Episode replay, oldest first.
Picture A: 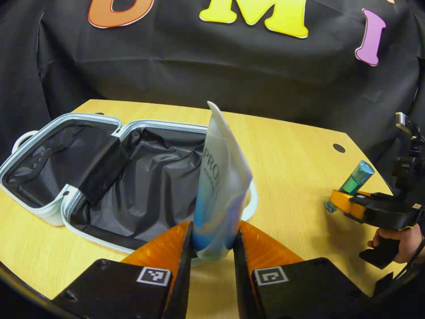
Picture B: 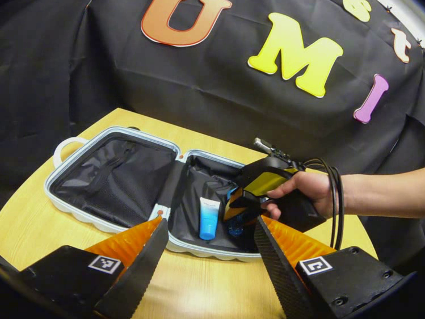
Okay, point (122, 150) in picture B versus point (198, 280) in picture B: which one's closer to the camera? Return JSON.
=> {"value": "point (198, 280) in picture B"}
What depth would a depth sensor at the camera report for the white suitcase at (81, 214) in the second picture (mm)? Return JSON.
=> {"value_mm": 224}
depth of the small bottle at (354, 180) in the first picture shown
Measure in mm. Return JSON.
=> {"value_mm": 247}
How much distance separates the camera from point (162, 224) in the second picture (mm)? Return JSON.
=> {"value_mm": 134}
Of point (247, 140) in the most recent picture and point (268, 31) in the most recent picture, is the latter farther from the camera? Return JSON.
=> {"value": false}
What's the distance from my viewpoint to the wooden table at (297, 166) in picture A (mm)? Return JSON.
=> {"value_mm": 424}
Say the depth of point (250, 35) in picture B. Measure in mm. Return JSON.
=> {"value_mm": 477}
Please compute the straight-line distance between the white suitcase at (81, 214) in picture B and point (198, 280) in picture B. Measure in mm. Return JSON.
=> {"value_mm": 237}
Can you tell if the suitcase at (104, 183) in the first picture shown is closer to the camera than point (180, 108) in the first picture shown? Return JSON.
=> {"value": true}
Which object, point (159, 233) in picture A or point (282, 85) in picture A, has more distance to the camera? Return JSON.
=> {"value": "point (282, 85) in picture A"}
